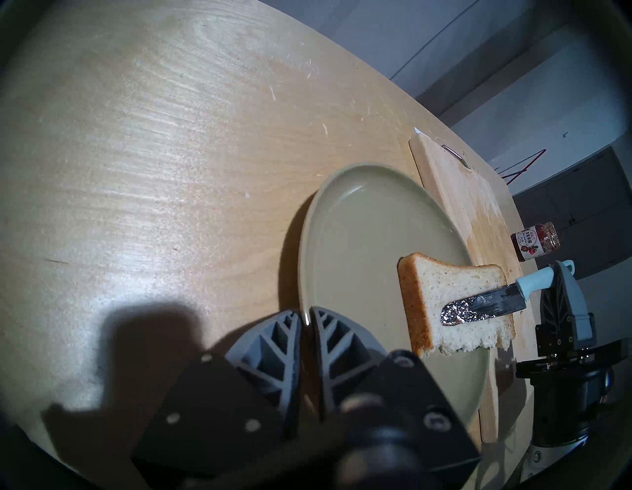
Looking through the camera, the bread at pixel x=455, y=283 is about 0.178 meters away.
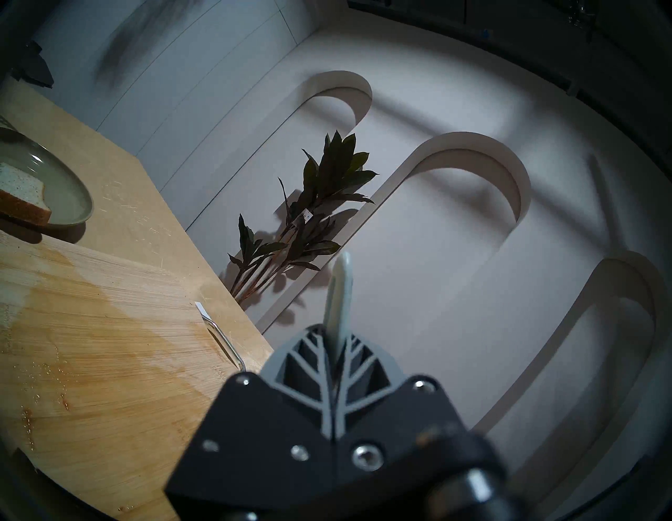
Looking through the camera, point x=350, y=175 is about 1.482 meters away.
